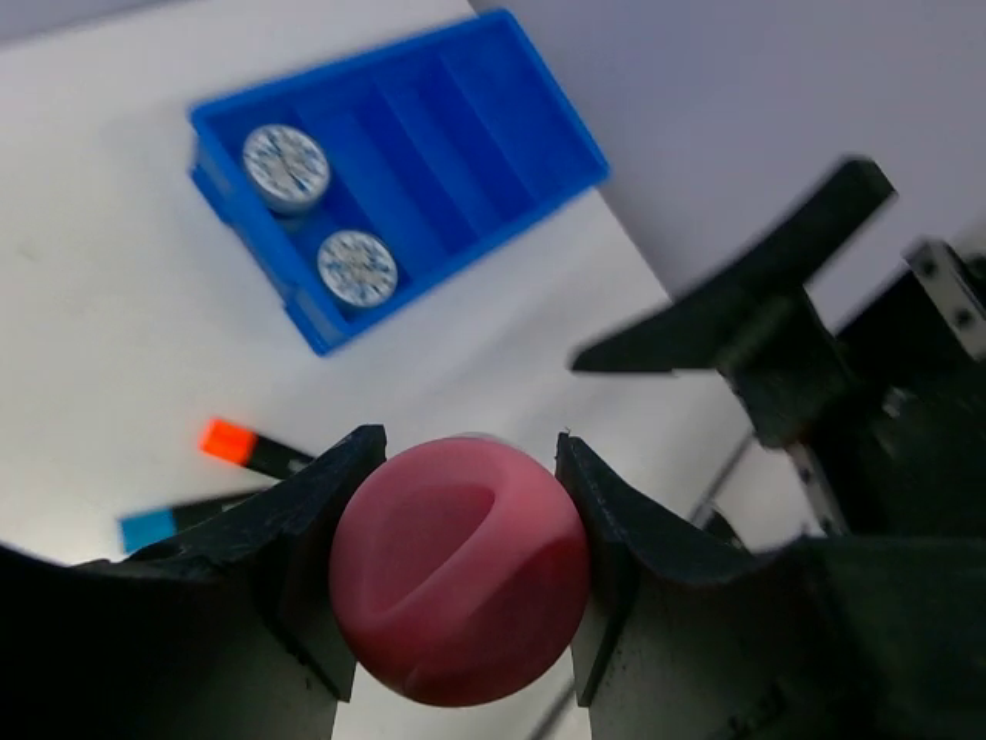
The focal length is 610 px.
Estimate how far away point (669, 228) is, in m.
0.737
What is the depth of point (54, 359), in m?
0.419
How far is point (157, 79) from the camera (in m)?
0.497
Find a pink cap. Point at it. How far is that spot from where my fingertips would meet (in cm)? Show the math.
Where the fingertips would meet: pixel (468, 443), depth ≈ 14.9 cm
Pink cap: pixel (459, 558), depth ≈ 8.9 cm
Ahead = object depth − fingertip depth = 8.9 − 14.9 = -6.0 cm
Right of the fingertips ≈ 0.1 cm
Down from the fingertips ≈ 1.0 cm
Straight-line distance = √(ahead² + right² + down²) = √((-6.0)² + 0.1² + 1.0²) = 6.1 cm
